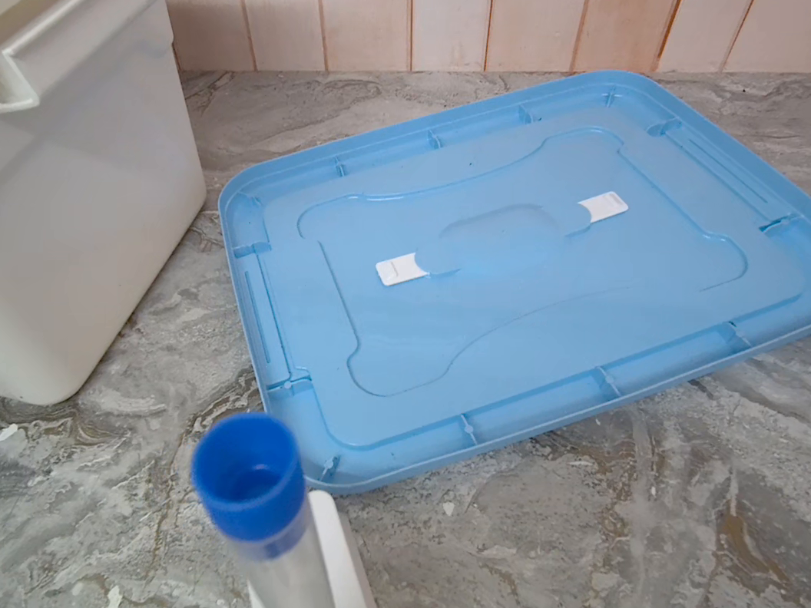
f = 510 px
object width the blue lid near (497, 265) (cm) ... 34.0
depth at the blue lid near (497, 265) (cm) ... 31.1
